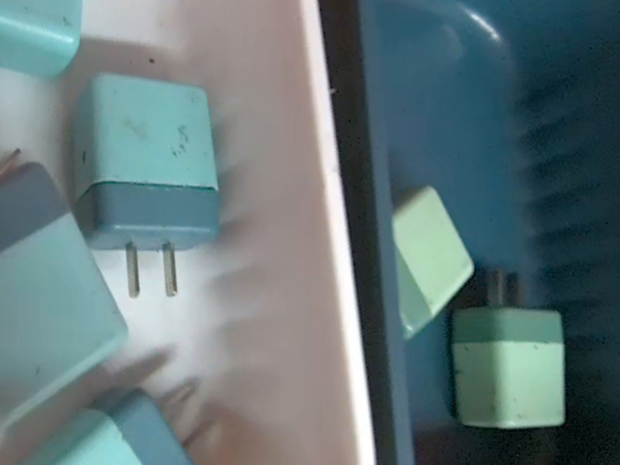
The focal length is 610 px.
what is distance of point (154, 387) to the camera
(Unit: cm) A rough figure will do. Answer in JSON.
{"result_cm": 19}
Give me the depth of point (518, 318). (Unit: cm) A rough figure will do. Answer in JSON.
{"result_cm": 27}
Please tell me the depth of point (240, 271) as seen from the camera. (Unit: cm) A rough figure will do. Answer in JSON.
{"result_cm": 20}
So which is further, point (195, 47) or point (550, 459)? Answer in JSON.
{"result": "point (550, 459)"}
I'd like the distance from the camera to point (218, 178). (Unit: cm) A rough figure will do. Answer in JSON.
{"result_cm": 21}
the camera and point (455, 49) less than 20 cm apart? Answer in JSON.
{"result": false}
